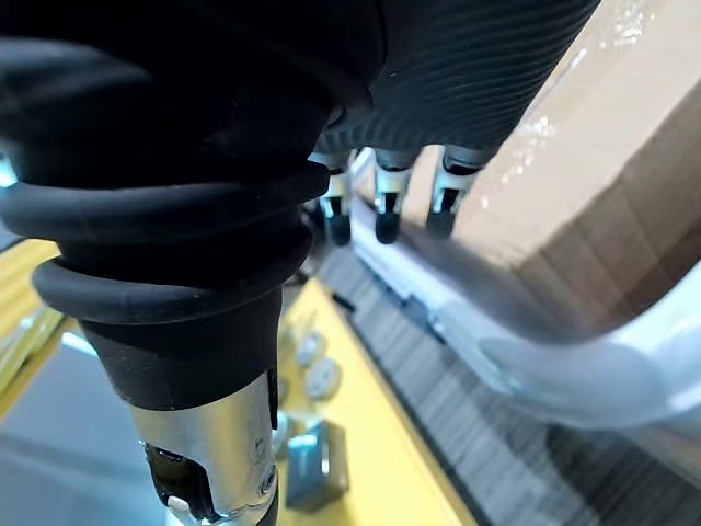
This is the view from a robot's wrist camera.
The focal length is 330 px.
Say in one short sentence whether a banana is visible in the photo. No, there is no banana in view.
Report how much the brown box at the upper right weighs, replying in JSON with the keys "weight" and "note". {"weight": null, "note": "The box's weight can't be told from the photo."}
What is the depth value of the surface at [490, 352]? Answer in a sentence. I'd say 6.1 in.
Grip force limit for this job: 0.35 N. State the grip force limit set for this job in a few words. 0.35 N
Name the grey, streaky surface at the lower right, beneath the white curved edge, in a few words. A grey floor covering, possibly carpet.
